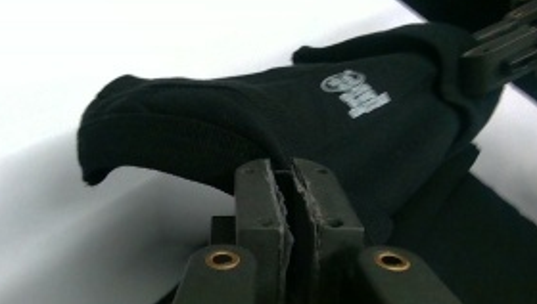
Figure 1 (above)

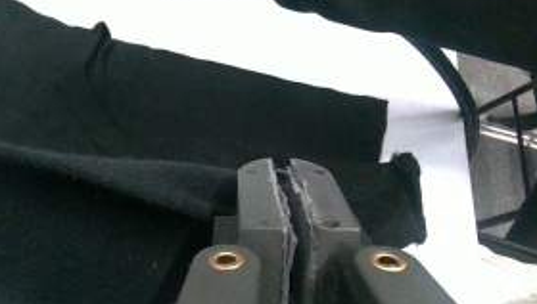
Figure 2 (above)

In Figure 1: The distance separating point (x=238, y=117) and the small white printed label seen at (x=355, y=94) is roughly 85 mm.
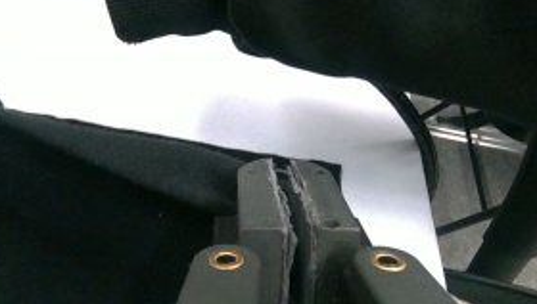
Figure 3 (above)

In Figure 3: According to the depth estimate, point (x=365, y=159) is 283 mm from the camera.
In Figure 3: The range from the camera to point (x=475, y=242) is 1089 mm.
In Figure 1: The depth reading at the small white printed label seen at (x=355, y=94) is 184 mm.
